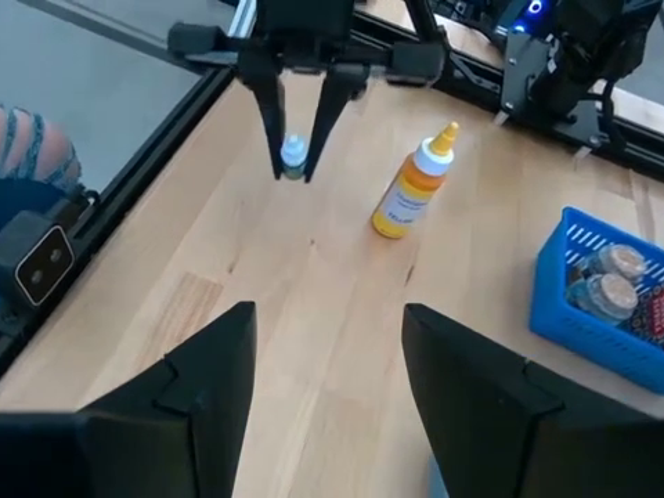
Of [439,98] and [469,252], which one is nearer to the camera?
[469,252]

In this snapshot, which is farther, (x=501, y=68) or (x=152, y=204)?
(x=501, y=68)

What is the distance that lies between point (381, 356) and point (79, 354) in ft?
0.694

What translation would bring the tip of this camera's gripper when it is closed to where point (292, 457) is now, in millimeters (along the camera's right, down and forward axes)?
(-26, 115, 175)

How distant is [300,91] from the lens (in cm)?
49.3

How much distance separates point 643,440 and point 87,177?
59.66 inches

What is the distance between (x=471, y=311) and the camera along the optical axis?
39.1 cm

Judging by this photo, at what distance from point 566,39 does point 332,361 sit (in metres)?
0.441

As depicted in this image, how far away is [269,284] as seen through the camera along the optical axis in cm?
34.9

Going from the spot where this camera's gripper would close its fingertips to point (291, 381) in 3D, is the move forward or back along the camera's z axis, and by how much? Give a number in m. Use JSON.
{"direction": "forward", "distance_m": 0.202}

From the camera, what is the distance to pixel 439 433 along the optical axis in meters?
0.089

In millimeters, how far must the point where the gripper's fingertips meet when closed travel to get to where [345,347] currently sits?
235

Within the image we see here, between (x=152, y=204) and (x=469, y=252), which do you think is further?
(x=469, y=252)

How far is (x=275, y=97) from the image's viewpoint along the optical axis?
30.2 centimetres

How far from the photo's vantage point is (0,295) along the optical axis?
266mm

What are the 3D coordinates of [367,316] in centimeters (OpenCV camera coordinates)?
(2.7, 5.3, 35.9)

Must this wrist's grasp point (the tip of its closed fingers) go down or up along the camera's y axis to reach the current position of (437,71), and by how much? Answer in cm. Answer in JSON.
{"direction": "up", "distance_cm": 13.0}

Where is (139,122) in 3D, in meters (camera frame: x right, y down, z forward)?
(-0.668, -0.438, 1.495)

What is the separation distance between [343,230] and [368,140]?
128mm

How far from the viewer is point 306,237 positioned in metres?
0.385

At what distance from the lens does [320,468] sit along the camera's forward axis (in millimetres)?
286

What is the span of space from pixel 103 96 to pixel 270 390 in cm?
157.4

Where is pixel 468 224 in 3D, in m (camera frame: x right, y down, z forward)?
(0.131, -0.024, 0.449)

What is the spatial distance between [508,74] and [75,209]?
528mm

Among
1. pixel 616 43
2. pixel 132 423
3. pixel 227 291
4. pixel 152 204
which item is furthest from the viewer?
pixel 616 43

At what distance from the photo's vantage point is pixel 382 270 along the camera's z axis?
0.389 meters

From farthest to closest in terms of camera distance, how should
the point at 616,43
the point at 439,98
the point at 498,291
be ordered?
the point at 439,98 > the point at 616,43 > the point at 498,291
